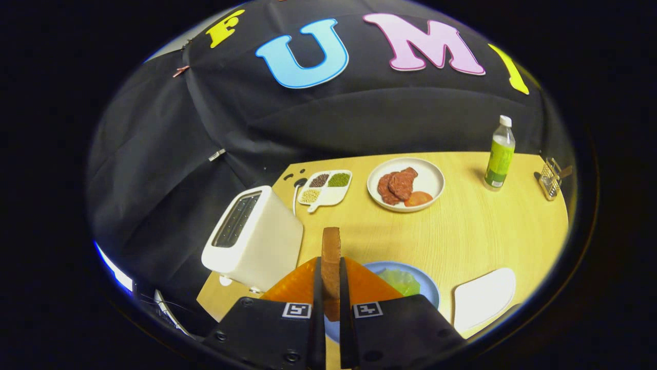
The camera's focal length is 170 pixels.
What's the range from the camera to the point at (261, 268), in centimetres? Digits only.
23
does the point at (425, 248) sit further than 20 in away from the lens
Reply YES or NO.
NO.
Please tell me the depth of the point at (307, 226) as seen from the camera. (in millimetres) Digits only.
437
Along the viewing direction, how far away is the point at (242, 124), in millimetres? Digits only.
667
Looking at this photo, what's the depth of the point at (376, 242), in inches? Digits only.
13
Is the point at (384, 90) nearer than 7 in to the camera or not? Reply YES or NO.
NO.
